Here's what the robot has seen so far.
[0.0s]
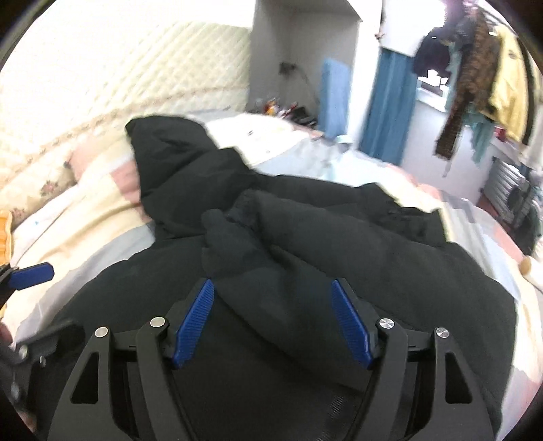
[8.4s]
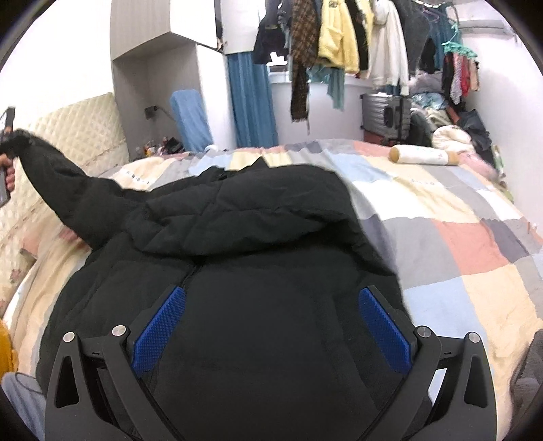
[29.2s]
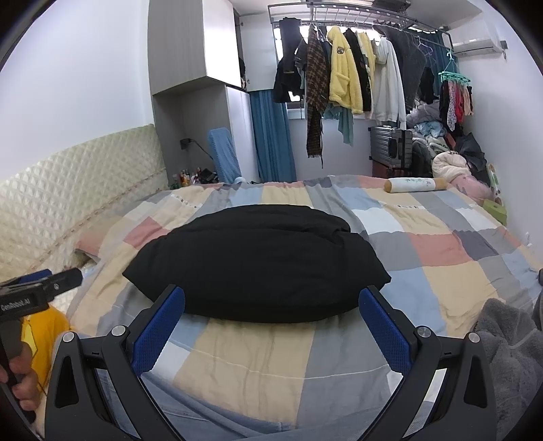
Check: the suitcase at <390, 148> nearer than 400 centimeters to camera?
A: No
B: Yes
B: Yes
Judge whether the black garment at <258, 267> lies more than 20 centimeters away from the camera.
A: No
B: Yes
B: Yes
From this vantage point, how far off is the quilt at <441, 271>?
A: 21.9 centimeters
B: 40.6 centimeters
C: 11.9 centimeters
B: 40.6 centimeters
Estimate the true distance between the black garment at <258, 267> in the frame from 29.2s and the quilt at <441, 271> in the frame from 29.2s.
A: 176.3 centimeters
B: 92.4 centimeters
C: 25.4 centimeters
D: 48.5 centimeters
D: 48.5 centimeters
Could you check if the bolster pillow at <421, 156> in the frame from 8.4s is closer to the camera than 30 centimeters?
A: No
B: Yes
A: No
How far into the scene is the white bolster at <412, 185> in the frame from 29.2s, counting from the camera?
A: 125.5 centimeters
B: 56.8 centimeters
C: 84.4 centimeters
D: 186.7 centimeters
C: 84.4 centimeters
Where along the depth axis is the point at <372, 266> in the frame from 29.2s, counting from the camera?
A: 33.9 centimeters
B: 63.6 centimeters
A: 33.9 centimeters
